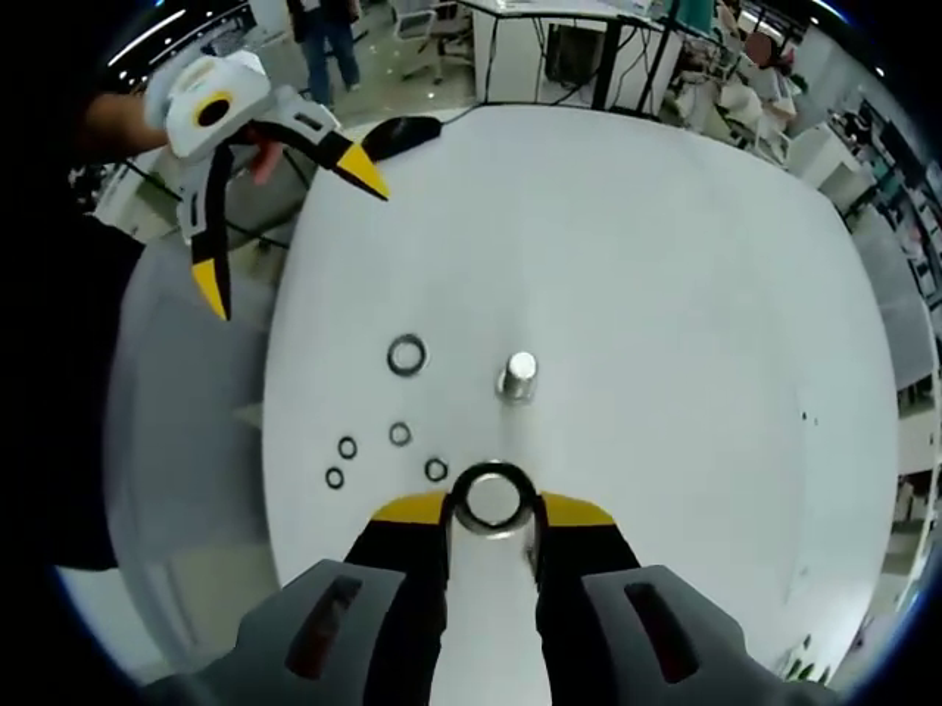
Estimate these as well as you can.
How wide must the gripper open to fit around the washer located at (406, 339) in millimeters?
The washer located at (406, 339) is approximately 32 mm in width.

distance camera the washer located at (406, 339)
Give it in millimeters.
The camera's distance to the washer located at (406, 339) comes out to 252 mm.

